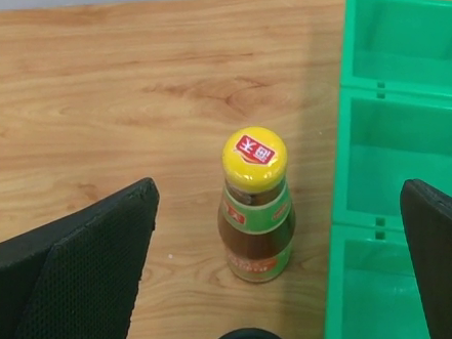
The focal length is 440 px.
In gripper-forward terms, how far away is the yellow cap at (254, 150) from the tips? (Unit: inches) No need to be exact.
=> 2 in from the fingertips.
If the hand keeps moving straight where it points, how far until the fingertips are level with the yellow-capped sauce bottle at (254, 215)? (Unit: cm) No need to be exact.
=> Roughly 4 cm ahead of the tips.
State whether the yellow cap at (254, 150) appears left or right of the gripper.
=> Left, judging by the image.
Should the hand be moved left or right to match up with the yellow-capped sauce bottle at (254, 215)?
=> Left, no doubt.
